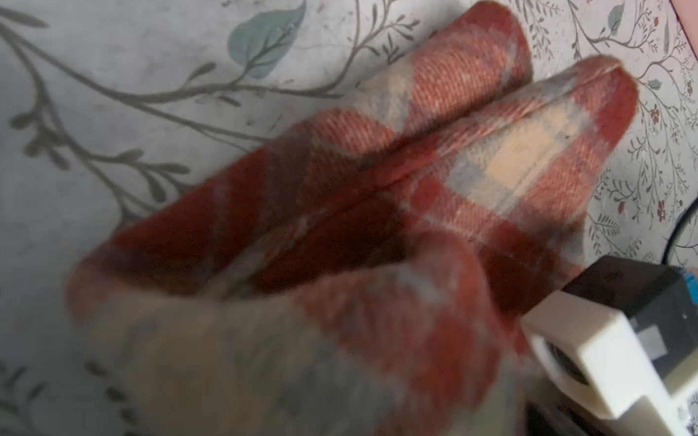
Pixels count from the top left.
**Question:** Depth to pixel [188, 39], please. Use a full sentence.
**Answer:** The z-distance from the camera to pixel [188, 39] is 9.6 cm.

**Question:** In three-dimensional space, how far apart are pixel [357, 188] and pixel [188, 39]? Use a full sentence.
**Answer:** The real-world distance between pixel [357, 188] and pixel [188, 39] is approximately 5.9 cm.

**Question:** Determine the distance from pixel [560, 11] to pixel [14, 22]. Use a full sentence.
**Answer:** The 3D distance between pixel [560, 11] and pixel [14, 22] comes to 23.1 cm.

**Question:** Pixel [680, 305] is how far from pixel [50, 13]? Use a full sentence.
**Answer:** Between pixel [50, 13] and pixel [680, 305], the distance is 18.4 cm.

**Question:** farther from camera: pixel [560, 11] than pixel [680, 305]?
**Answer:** yes

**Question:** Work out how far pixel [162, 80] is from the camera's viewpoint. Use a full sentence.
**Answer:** Relative to the camera, pixel [162, 80] sits at a depth of 9.3 cm.

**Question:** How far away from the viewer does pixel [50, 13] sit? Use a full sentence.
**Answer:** By my estimate, pixel [50, 13] is 8.3 cm from the camera.

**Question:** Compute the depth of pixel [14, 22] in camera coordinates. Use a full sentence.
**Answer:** From the viewpoint of this photo, pixel [14, 22] is 8.0 cm away.

